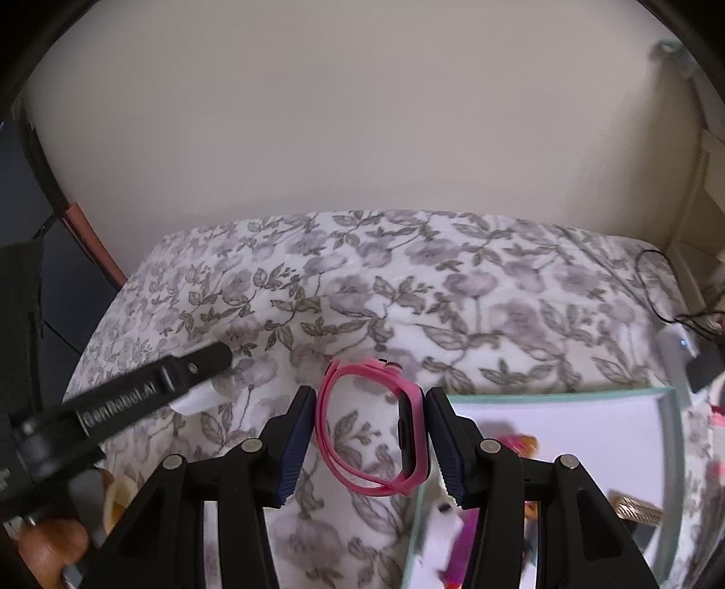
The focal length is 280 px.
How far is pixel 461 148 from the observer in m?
0.355

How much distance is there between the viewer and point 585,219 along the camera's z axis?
35.8 cm

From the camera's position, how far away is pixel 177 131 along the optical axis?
1.374 feet

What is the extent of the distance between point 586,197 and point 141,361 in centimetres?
82.2

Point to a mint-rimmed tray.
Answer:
[566,393]

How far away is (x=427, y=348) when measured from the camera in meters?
0.286

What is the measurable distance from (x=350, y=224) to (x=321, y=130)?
0.180 meters

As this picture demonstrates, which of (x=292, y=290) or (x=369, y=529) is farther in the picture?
(x=292, y=290)

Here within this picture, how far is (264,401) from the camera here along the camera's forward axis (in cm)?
28.8

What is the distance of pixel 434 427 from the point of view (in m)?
0.101

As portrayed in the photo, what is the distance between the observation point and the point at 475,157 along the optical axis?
1.177 ft

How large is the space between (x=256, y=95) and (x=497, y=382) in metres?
0.576

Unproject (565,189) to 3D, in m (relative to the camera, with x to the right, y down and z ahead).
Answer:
(0.328, -0.216, 0.339)

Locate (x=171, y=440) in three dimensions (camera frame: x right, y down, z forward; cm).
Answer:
(-25.6, 15.8, 27.3)

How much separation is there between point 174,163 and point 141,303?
35.8 centimetres

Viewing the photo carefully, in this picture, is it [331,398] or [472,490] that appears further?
[331,398]

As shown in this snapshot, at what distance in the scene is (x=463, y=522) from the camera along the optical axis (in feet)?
0.523

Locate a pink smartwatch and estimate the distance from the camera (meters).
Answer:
[410, 431], 0.109 meters

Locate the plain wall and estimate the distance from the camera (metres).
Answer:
[362,113], 0.354 metres

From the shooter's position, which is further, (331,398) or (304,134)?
(304,134)
